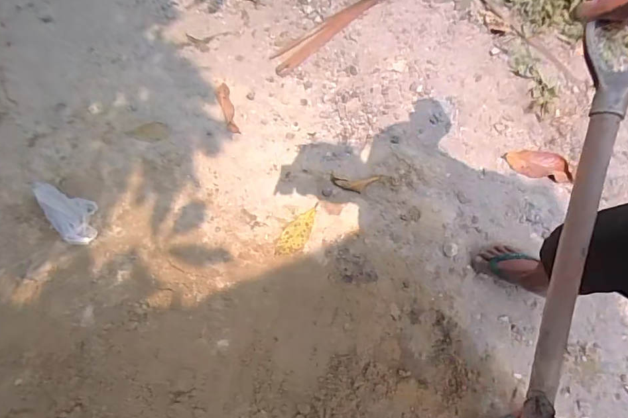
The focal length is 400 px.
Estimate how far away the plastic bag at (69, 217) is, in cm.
113.6
